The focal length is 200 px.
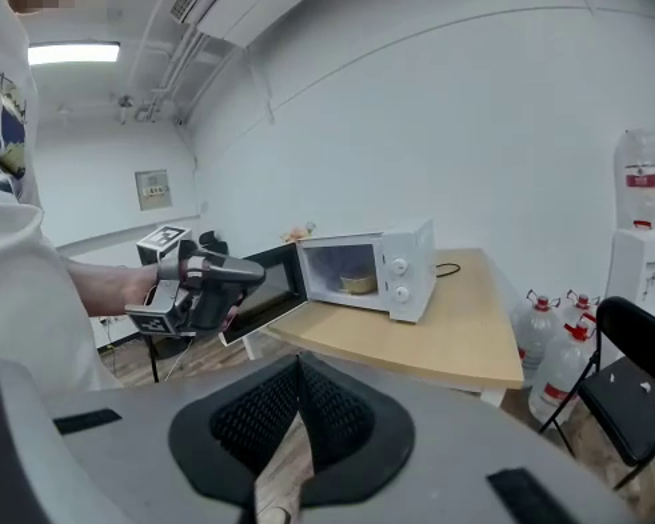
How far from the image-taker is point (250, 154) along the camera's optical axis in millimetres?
1741

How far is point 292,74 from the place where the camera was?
4.148ft

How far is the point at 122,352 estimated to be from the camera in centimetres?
157.5

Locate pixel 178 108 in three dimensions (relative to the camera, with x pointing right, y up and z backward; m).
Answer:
(-1.911, 2.039, -1.810)

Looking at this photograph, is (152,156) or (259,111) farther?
(152,156)

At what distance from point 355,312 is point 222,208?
2.222 metres

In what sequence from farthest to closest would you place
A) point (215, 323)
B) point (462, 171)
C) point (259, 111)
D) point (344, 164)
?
point (259, 111), point (344, 164), point (462, 171), point (215, 323)

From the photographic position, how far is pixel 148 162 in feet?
5.858

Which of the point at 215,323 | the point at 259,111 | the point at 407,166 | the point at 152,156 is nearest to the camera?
the point at 215,323

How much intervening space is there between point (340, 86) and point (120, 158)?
2.569 m

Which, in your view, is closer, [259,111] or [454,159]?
[454,159]

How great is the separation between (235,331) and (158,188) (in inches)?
101.08

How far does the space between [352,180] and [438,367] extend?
1220 mm

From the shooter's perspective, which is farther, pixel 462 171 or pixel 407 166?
pixel 407 166

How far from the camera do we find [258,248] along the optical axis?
2.047m

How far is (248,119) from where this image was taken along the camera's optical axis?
1.627 m

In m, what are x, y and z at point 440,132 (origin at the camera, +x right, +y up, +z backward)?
(0.655, 0.709, -0.956)

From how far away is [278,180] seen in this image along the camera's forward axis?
165.5 centimetres

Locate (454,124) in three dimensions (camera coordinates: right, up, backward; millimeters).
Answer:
(720, 738, -905)

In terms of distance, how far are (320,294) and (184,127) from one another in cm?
317.3

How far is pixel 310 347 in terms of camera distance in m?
0.560

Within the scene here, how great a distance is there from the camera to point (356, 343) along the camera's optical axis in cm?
49.5

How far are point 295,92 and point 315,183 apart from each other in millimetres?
790
